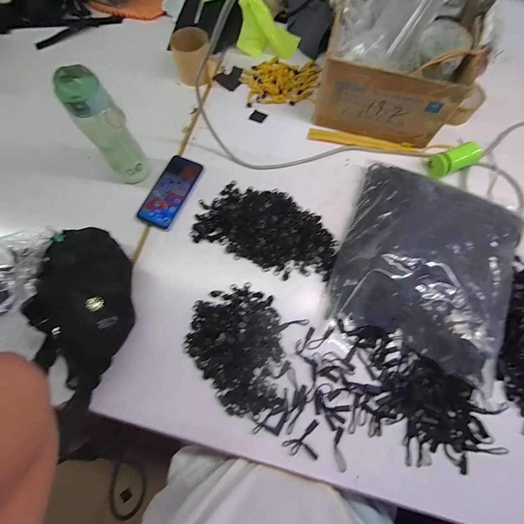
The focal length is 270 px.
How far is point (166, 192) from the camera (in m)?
0.547
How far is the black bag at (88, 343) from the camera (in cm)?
42.6
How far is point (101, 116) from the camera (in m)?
0.450
